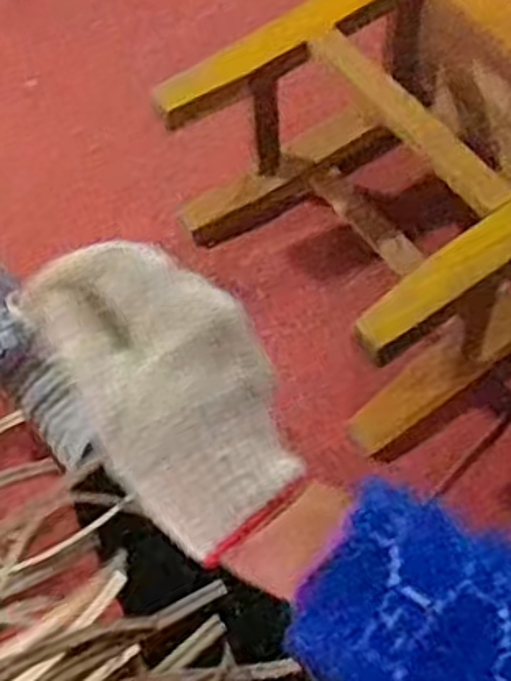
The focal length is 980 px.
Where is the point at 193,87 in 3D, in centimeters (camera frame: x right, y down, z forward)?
(-4.6, -18.7, 70.7)

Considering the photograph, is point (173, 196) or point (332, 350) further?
point (173, 196)

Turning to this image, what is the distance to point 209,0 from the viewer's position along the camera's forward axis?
1.002 metres

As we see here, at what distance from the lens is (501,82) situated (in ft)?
2.676

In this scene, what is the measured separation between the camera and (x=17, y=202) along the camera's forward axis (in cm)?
94.9

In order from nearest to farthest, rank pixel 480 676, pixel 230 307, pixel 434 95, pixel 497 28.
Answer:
pixel 480 676 → pixel 230 307 → pixel 497 28 → pixel 434 95

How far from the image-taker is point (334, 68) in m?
0.729

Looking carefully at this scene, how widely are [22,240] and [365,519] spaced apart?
64.7 cm

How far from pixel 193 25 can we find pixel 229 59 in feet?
0.921

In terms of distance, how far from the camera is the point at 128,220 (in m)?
0.919

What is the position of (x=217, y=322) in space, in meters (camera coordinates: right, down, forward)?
(-0.015, -0.008, 0.380)

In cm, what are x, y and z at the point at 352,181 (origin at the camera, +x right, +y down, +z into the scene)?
(9.0, -14.8, 90.1)

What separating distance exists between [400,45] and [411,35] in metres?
0.016

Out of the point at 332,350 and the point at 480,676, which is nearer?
the point at 480,676

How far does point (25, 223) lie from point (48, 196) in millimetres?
36

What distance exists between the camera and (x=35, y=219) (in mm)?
939

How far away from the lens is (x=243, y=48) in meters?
0.742

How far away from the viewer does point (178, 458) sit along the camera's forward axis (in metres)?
0.363

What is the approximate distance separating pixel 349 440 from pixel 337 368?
0.060 meters

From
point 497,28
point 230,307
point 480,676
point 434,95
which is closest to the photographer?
point 480,676

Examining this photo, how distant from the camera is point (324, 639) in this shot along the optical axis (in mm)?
368

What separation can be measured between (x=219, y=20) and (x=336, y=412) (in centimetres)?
44.4
